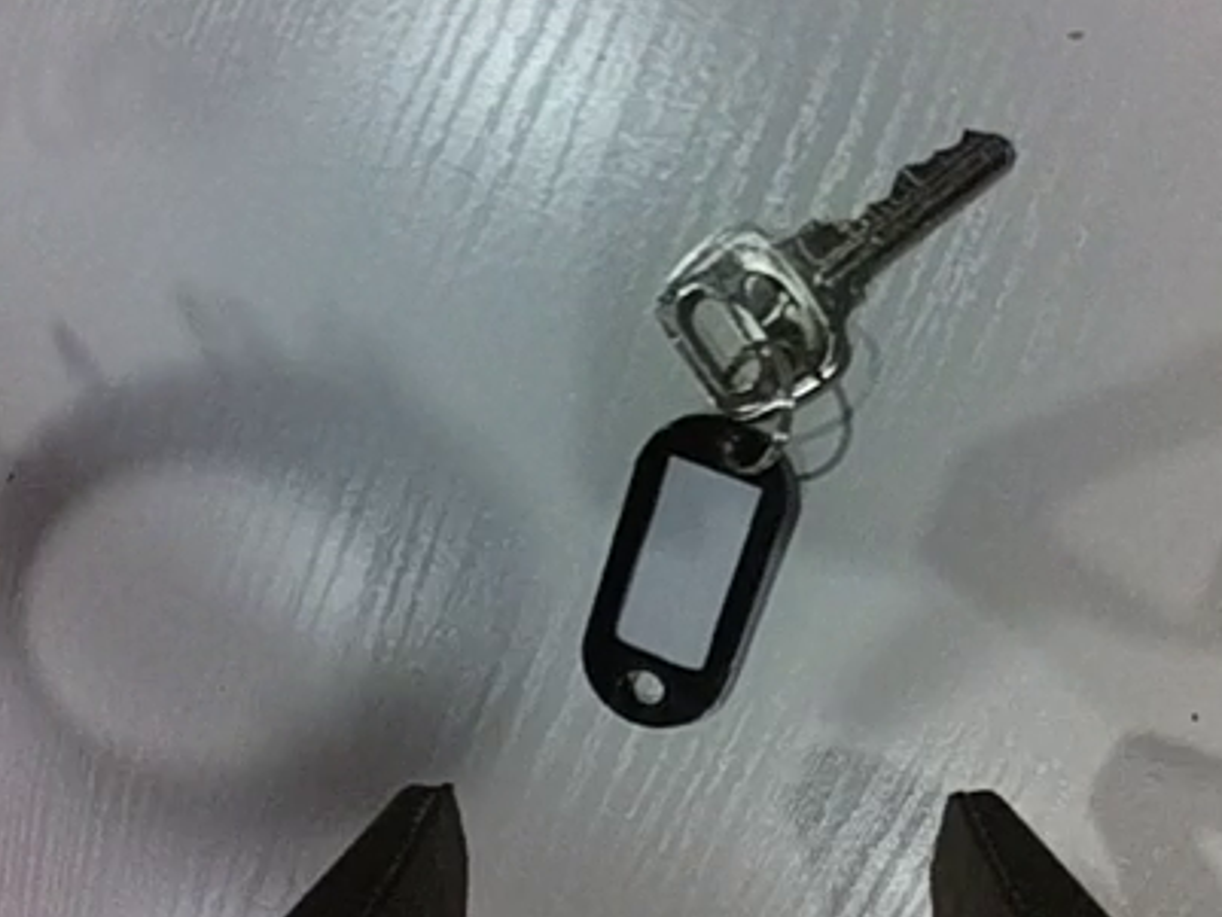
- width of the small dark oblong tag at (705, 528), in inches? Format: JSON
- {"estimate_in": 0.9}
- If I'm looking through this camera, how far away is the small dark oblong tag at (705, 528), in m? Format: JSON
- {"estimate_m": 0.144}
